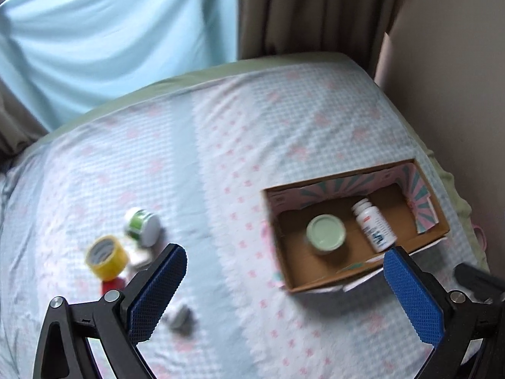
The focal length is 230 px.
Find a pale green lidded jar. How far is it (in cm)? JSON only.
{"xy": [326, 234], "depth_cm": 40.7}
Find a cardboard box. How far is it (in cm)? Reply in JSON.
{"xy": [436, 234], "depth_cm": 36.1}
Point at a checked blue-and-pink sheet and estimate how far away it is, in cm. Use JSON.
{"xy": [229, 138], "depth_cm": 55.7}
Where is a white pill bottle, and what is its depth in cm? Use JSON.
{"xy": [373, 226], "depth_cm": 41.3}
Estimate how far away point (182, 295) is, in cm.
37.8
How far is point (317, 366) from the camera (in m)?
0.317
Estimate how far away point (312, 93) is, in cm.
64.3
